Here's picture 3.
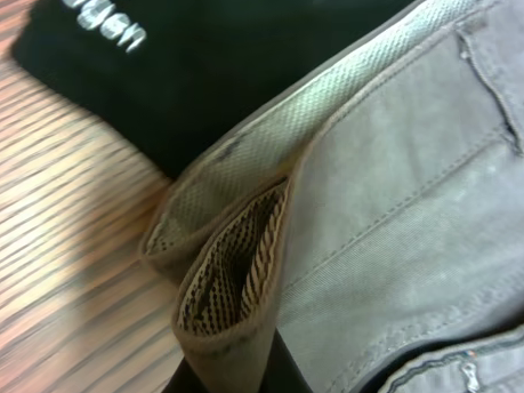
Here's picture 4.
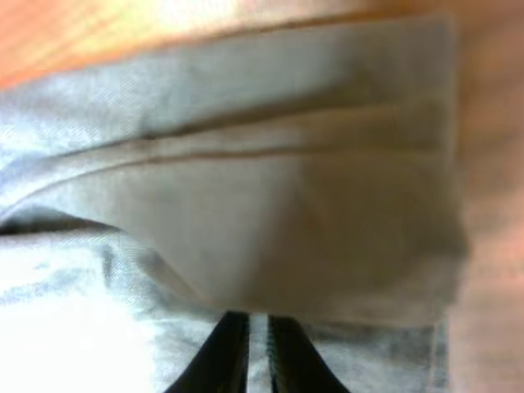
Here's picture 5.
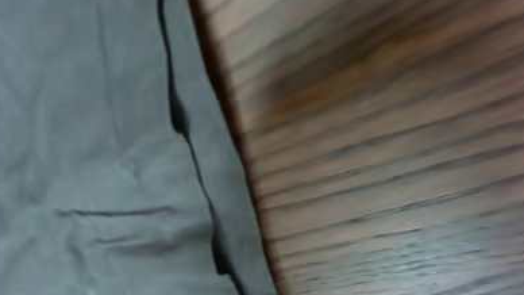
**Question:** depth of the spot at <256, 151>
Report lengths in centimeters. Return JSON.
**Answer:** {"result_cm": 13.5}

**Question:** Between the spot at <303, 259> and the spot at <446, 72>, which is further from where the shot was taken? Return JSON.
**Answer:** {"result": "spot at <303, 259>"}

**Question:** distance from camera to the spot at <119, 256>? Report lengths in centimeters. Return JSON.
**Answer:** {"result_cm": 15.7}

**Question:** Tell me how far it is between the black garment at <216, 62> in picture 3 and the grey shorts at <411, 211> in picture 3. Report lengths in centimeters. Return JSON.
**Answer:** {"result_cm": 10.7}

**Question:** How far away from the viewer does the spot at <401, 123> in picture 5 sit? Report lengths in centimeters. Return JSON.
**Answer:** {"result_cm": 12.3}

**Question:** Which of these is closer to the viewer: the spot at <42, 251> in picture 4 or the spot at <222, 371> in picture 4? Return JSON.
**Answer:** {"result": "spot at <222, 371> in picture 4"}

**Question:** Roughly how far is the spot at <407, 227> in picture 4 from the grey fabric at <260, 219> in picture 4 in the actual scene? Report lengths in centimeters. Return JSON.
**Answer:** {"result_cm": 3.3}

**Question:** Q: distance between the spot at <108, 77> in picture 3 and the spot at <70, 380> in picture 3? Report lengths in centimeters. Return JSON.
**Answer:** {"result_cm": 12.1}

